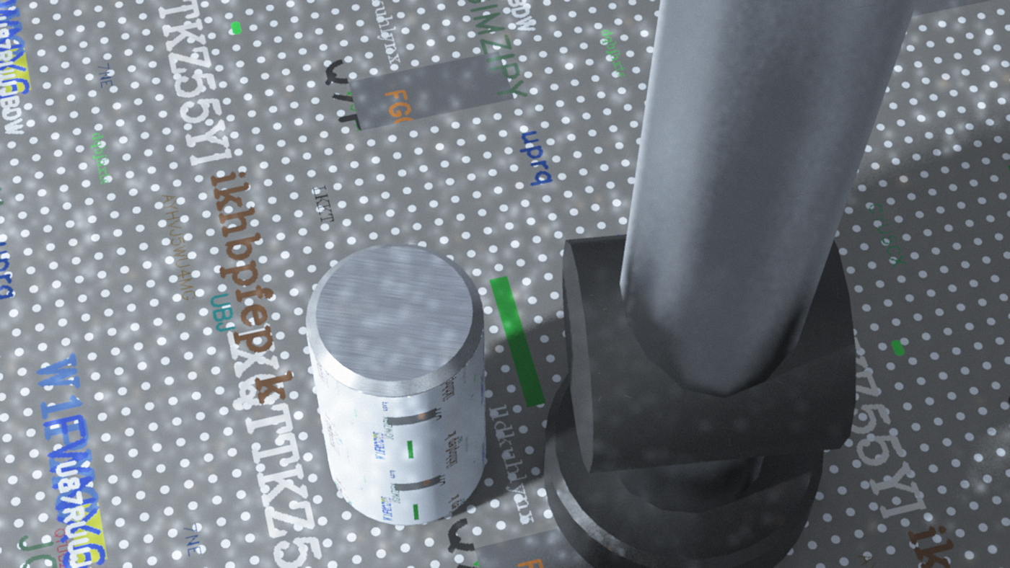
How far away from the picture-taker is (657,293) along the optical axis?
61.9 cm

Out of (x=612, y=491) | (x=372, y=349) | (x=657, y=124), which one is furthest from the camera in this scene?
(x=612, y=491)

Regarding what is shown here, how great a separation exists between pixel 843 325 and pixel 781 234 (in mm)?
115

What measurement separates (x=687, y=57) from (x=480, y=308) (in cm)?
22.2

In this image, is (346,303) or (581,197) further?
(581,197)

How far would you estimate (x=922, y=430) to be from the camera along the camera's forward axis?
814 millimetres

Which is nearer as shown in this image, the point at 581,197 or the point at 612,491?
the point at 612,491

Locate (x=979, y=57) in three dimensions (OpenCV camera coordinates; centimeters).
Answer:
(22.9, -11.0, 91.9)

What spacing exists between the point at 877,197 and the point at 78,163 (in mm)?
371

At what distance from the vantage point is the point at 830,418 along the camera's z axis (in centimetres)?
67.8

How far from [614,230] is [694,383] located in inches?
8.52

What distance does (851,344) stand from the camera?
2.184 ft

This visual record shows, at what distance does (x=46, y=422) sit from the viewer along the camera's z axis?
32.08 inches

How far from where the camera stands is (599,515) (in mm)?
755

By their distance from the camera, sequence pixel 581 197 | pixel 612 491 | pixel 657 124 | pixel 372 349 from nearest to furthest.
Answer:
1. pixel 657 124
2. pixel 372 349
3. pixel 612 491
4. pixel 581 197

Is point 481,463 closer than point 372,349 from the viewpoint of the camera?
No

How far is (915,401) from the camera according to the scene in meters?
0.821

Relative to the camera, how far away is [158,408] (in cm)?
81.9

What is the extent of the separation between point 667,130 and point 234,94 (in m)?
0.407

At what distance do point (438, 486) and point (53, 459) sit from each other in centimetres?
17.1

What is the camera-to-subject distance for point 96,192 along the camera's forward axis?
0.877 m

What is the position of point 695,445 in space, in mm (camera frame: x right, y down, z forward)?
(68, 58, 680)

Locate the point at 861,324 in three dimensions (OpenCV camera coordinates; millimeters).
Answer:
(158, 18, 841)
